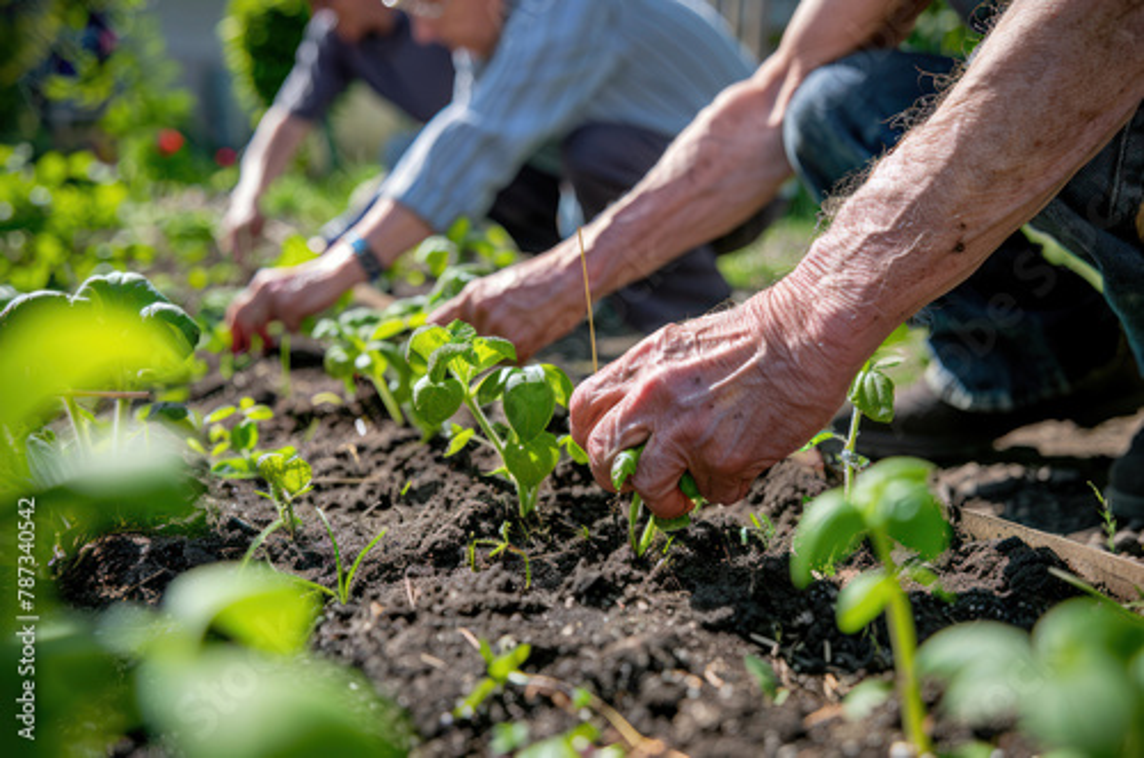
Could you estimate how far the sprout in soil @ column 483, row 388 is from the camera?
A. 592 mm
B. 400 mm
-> A
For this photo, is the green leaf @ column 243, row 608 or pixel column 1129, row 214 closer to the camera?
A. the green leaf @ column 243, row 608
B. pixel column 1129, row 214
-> A
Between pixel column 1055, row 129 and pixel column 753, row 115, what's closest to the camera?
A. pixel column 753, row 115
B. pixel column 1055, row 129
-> B
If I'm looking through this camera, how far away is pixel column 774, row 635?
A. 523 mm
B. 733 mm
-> A
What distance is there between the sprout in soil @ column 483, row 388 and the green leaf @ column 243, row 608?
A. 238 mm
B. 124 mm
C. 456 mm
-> A
